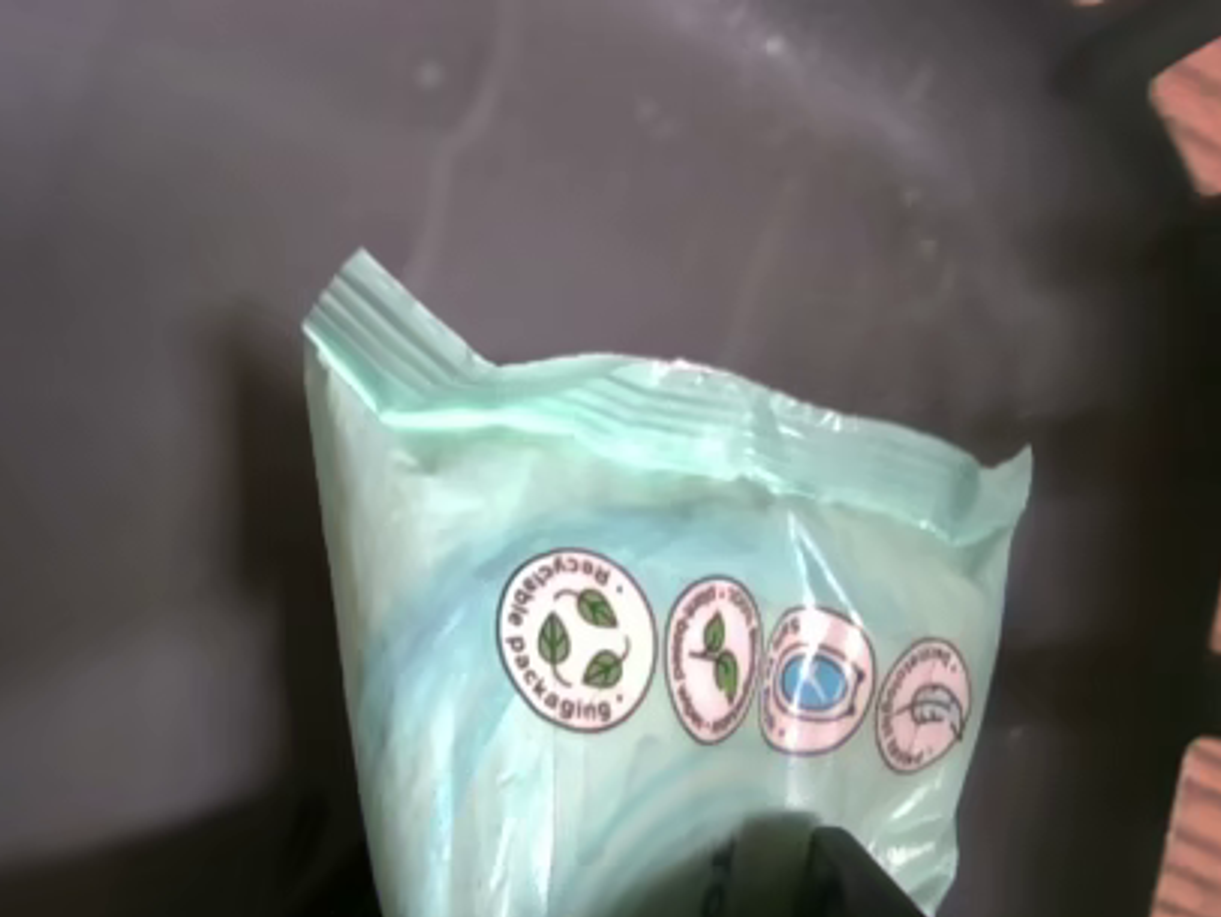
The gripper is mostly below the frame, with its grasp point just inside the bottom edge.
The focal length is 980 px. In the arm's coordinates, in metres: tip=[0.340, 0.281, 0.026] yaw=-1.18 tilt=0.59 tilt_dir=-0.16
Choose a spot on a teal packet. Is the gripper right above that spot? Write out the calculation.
Teal packet: pixel (672, 566)
Spot straight below the gripper: (568, 890)
Gap right in the picture ~ 0.001 m
Gap up in the picture ~ 0.031 m
Picture right, in the arm's axes = (cos(yaw), sin(yaw)) = (cos(-1.18), sin(-1.18)) = (0.381, -0.925)
Picture up, in the arm's axes = (-sin(yaw), cos(yaw)) = (0.925, 0.381)
Move = gap right * picture right + gap up * picture up = 0.001 * (0.381, -0.925) + 0.031 * (0.925, 0.381) = (0.029, 0.011) m
Target = tip + move = (0.340, 0.281) + (0.029, 0.011) = (0.369, 0.292) m
Distance to move = sqrt(0.029**2 + 0.011**2) = 0.031 m
Lined up (within 0.02 m)? 0.031 >= 0.02, so no
